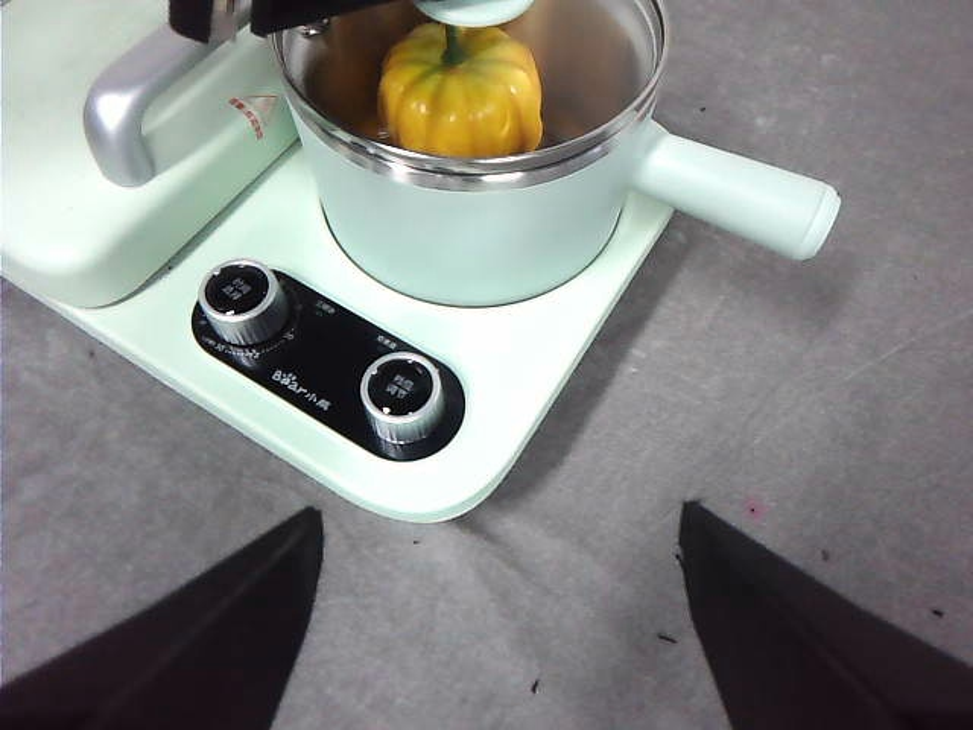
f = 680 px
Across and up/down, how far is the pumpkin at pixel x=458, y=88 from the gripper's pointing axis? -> 1.9 cm to the left / 7.5 cm up
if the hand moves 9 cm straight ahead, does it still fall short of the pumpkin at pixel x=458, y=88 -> yes
